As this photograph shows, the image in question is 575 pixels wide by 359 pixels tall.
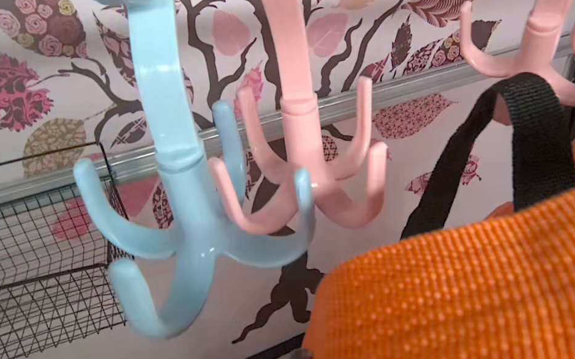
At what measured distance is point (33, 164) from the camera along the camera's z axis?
50.6cm

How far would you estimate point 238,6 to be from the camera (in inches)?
19.55

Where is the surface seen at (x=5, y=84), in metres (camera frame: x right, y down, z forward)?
(-0.305, -0.099, 0.458)

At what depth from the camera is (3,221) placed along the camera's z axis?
1.707 ft

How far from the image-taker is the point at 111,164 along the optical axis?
0.524 meters

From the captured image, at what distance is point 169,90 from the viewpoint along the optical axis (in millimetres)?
118

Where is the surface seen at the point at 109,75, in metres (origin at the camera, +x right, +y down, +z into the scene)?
(-0.208, -0.117, 0.489)

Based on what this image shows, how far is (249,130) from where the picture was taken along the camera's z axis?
0.172m

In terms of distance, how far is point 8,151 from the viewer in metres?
0.491

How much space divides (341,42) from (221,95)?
18.3 cm

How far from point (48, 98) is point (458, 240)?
515 mm

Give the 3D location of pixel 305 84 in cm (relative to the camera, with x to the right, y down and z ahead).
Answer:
(0.6, -2.8, 12.6)

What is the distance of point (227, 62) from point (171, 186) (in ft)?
1.389

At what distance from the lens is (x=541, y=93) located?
6.07 inches

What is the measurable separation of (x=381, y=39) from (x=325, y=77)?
0.324ft

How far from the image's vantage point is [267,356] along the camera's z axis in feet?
2.589
